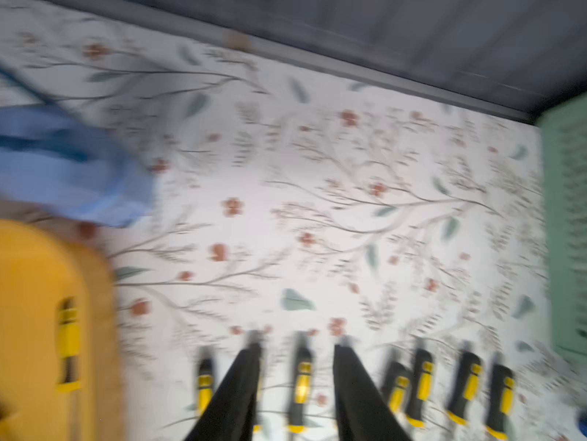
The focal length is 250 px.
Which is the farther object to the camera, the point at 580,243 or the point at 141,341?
the point at 580,243

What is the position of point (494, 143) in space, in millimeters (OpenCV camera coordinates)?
(234, -83, 287)

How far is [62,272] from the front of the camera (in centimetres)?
19.2

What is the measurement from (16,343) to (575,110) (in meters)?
0.558

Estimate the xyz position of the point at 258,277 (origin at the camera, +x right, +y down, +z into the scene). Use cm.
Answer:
(-3.2, 4.8, 22.1)

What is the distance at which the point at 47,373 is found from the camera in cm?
18.3

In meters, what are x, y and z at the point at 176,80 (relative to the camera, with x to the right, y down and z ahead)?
(-0.108, -0.120, 0.226)

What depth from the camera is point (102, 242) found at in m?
0.201

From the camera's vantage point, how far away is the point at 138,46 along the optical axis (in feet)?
0.730

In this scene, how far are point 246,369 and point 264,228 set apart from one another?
152 mm

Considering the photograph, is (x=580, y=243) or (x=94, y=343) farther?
(x=580, y=243)

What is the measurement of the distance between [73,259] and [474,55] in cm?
38.9

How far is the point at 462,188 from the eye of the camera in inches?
10.72

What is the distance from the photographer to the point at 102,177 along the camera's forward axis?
0.447 feet

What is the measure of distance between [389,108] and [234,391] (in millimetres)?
278

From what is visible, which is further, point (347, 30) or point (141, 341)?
point (347, 30)

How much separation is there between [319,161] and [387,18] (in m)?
0.141

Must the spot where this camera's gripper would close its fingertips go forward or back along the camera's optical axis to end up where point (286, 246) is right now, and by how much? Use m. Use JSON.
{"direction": "forward", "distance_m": 0.134}

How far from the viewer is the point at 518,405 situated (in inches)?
10.07

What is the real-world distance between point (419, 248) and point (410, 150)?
9.8 cm

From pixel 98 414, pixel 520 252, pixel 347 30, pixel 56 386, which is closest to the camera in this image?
pixel 98 414

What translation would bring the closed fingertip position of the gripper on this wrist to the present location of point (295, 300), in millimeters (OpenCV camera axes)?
(2, 18, 130)

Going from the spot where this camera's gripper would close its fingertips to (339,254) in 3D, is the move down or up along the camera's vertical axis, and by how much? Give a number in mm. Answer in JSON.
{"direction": "up", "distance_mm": 20}

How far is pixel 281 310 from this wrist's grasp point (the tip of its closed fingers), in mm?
130

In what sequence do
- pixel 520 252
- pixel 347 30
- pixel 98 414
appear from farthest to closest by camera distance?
1. pixel 520 252
2. pixel 347 30
3. pixel 98 414

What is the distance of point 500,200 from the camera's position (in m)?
0.280

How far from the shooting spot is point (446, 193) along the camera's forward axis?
268mm
